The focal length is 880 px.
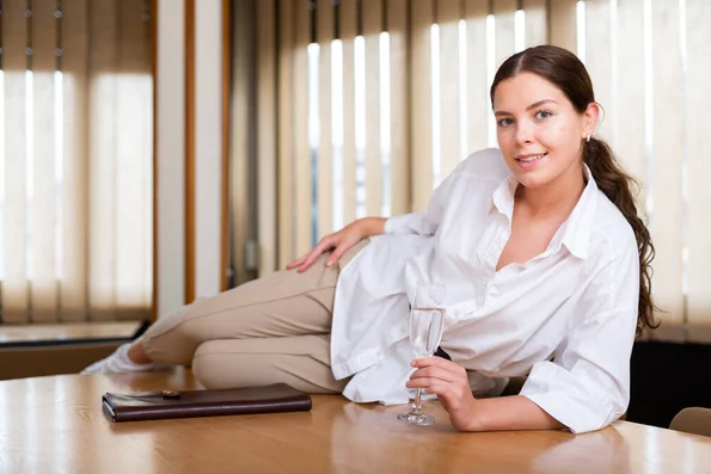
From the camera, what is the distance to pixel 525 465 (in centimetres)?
144

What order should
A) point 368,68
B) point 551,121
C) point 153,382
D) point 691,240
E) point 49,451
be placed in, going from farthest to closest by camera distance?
point 368,68
point 691,240
point 153,382
point 551,121
point 49,451

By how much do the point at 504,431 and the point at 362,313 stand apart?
0.63 m

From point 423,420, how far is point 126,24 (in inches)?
136

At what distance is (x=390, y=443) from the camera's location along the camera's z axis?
62.9 inches

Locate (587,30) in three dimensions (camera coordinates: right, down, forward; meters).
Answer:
(0.89, -0.79, 3.37)

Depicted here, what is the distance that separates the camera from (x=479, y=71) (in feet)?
12.2

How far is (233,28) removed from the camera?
4551 millimetres

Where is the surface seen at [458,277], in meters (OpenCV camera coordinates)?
(0.24, 0.09, 2.02)

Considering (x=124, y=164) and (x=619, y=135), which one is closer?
(x=619, y=135)

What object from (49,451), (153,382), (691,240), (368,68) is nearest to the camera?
(49,451)

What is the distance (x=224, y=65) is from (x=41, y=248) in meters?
1.31

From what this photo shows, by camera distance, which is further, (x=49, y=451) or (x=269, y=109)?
(x=269, y=109)

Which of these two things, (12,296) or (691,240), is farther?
(12,296)

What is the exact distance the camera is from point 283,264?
4468 mm

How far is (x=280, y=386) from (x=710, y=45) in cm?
202

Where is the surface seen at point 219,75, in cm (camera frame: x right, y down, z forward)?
(-66, -78, 426)

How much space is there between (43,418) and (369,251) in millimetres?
928

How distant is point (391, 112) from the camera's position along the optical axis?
404cm

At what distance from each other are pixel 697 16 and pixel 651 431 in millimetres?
1896

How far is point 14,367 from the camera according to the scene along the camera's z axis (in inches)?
135

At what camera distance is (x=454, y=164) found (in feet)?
12.4

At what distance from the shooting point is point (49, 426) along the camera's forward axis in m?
1.75
